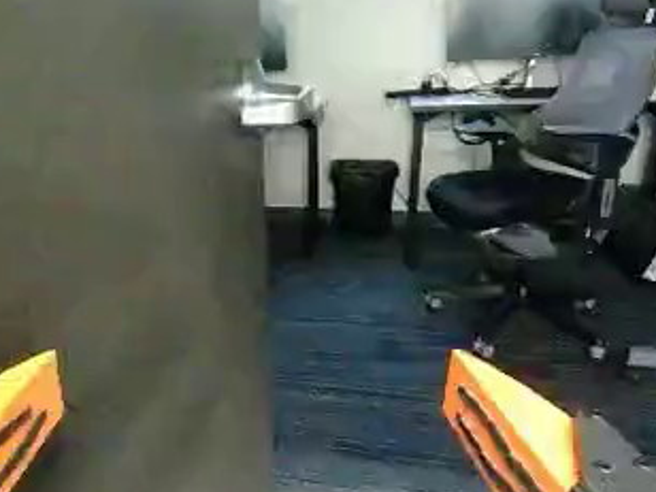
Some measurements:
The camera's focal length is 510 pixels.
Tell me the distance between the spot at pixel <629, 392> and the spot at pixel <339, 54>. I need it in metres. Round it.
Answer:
about 2.08 m
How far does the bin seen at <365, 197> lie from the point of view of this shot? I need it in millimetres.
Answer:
about 2873 mm
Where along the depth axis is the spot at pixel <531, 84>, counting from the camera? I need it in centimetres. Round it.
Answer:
about 280 cm
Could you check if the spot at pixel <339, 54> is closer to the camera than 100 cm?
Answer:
no
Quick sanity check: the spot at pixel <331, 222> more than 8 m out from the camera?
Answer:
no
